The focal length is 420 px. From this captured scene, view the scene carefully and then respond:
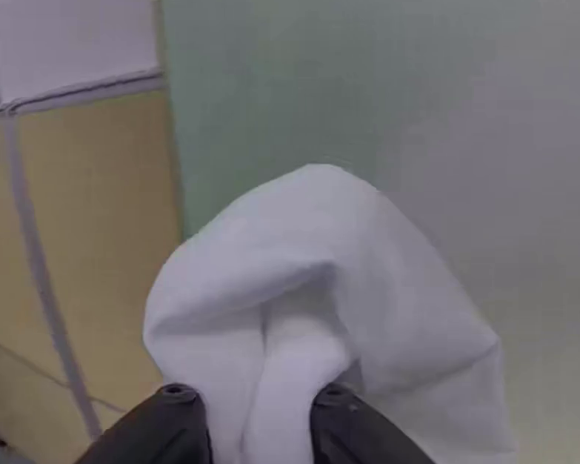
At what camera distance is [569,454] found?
0.47 metres

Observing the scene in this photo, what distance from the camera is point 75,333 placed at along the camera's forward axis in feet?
2.54

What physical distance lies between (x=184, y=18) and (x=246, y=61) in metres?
0.11

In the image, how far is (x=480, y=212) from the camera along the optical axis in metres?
0.42

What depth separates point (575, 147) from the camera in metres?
0.36

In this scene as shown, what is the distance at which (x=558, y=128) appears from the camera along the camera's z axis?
364mm

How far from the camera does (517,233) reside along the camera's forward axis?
0.41 metres

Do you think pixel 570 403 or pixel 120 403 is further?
pixel 120 403

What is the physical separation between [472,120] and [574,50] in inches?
5.23

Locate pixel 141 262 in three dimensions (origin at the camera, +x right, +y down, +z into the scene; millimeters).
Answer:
(-229, 49, 627)

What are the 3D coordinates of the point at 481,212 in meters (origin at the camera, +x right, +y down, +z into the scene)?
(0.205, -0.018, 0.423)

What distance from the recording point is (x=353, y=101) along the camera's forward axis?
43.4cm

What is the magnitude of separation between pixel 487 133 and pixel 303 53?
0.707 ft

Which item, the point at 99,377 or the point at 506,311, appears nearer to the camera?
the point at 506,311

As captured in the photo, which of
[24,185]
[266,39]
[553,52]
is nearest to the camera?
[553,52]

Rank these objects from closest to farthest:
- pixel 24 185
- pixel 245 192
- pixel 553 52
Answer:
pixel 553 52 < pixel 245 192 < pixel 24 185

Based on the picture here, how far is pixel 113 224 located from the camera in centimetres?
62.7

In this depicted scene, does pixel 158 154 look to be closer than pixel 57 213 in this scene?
Yes

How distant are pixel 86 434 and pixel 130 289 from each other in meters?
0.57

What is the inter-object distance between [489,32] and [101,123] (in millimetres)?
531

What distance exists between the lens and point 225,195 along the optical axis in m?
0.53

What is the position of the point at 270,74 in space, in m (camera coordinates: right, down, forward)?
(-0.021, -0.179, 0.457)

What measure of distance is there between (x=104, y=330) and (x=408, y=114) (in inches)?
25.40
